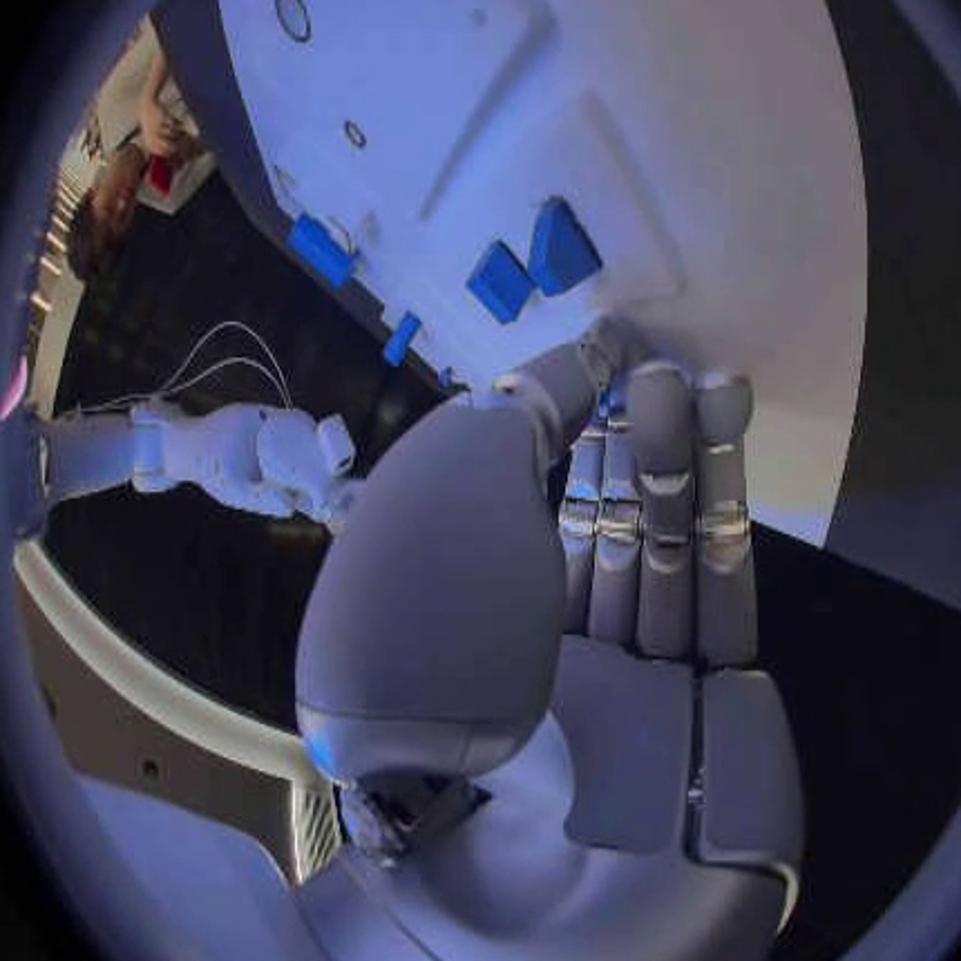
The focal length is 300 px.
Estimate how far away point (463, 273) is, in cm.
14.6
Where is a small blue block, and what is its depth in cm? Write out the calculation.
Position in the image: (562, 255)
Opposite edges: (536, 219), (577, 285)
Span in pixels = sqrt((577 - 536)^2 + (285 - 219)^2) = 78 px
True span ≈ 2.0 cm
Distance from the camera = focal length * true span / span in pixels = 300 * 2.0 / 78 = 7.7 cm
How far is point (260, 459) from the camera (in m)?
0.295
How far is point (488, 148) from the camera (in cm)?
7.4
